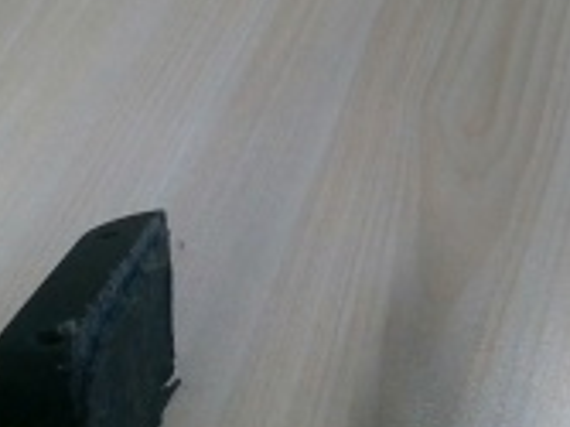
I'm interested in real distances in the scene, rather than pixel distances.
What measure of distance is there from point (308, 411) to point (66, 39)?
0.123 meters

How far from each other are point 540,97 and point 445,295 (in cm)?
6.9

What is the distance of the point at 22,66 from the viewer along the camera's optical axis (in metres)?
0.199

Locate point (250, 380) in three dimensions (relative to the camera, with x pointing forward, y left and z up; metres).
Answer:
(0.153, 0.007, -0.035)

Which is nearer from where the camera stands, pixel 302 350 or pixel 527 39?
pixel 302 350

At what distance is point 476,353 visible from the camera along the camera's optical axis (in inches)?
6.19

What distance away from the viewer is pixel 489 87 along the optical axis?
0.656ft

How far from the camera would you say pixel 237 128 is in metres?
0.190

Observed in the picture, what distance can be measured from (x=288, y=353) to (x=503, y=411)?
1.81 inches

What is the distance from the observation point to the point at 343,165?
184 millimetres

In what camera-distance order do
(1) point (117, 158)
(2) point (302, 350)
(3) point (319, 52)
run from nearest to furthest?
(2) point (302, 350) → (1) point (117, 158) → (3) point (319, 52)

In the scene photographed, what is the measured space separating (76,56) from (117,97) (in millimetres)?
19

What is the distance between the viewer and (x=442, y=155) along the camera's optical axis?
18.7cm

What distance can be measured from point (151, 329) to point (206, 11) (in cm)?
13.9

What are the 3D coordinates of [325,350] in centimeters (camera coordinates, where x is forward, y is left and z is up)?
(15.7, -0.9, -2.9)

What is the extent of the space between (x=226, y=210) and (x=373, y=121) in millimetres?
46

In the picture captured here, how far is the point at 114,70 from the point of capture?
200 mm

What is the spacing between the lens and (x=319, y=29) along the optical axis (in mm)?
211

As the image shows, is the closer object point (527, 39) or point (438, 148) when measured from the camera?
point (438, 148)

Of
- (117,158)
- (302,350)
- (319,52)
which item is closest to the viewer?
(302,350)

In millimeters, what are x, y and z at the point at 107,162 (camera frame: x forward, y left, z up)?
(183, 43, 13)

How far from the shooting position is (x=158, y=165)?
7.19 inches

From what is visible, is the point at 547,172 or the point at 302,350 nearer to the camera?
the point at 302,350
